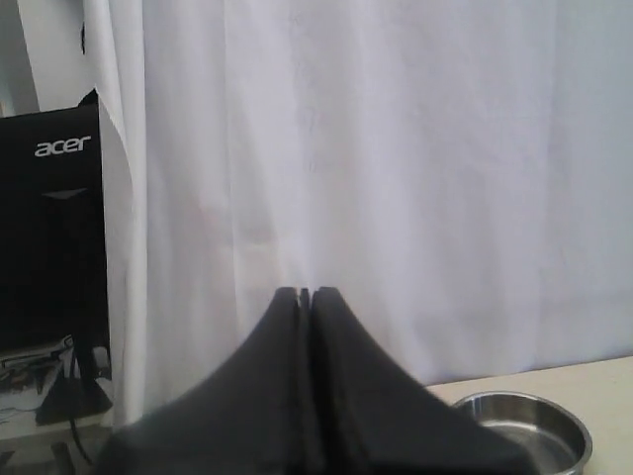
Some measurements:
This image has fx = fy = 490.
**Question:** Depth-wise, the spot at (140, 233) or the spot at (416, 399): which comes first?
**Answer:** the spot at (416, 399)

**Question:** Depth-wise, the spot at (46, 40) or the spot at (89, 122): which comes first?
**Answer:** the spot at (89, 122)

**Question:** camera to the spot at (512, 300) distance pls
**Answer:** About 33.1 inches.

